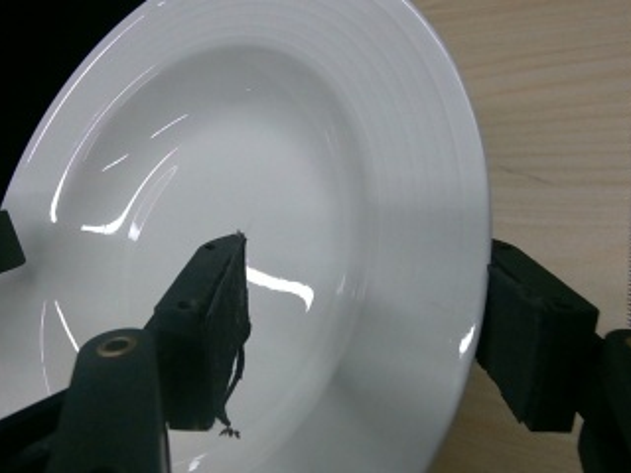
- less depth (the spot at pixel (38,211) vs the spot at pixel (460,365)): The spot at pixel (460,365)
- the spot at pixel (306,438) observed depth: 8.8 centimetres
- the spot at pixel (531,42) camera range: 23.1 centimetres
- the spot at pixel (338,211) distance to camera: 12.8 centimetres
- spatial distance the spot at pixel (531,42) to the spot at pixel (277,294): 20.1 centimetres
